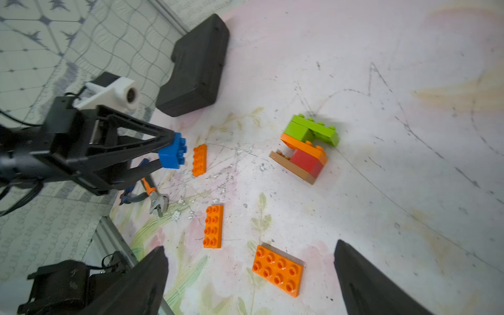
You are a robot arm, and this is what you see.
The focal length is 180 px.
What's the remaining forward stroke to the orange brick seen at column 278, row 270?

Close to 7.5 cm.

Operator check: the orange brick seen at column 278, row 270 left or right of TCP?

Pretty sure it's right.

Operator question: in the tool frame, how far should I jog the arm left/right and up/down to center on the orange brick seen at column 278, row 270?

It's 3.5 cm to the right and 13.2 cm down in the gripper's frame.

